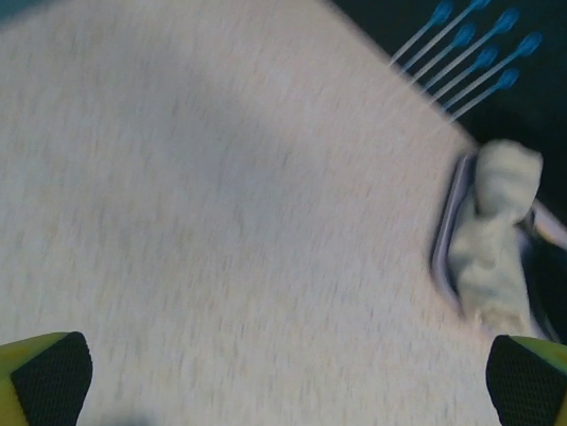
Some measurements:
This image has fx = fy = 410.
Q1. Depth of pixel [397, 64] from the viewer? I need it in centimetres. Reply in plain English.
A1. The z-distance from the camera to pixel [397, 64] is 51.8cm.

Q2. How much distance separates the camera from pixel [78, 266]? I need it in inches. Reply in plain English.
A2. The range from the camera to pixel [78, 266] is 10.0in.

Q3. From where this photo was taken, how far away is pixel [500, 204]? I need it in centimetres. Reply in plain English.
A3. The z-distance from the camera to pixel [500, 204] is 43.3cm.

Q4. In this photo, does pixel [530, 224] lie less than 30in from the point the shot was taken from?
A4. Yes

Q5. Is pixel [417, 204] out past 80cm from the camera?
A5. No

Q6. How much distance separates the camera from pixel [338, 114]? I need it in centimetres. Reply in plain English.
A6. The range from the camera to pixel [338, 114] is 43.3cm.

